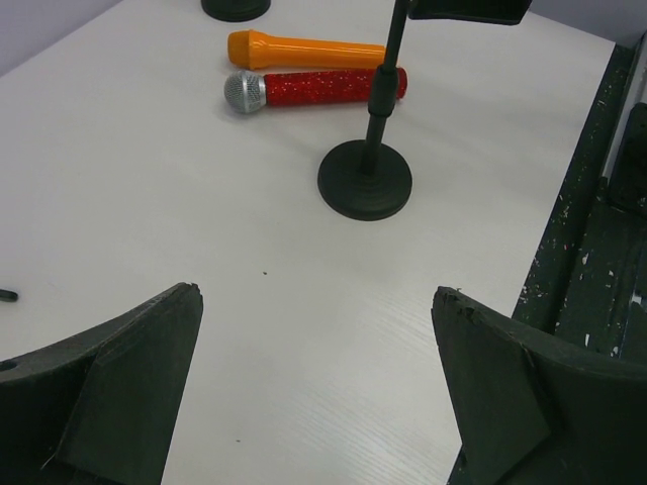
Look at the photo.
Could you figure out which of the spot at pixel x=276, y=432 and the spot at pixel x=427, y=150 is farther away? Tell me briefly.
It would be the spot at pixel x=427, y=150.
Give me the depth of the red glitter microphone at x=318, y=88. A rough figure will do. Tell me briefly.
20 in from the camera.
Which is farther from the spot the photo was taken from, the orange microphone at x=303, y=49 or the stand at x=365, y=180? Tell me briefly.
The orange microphone is deeper.
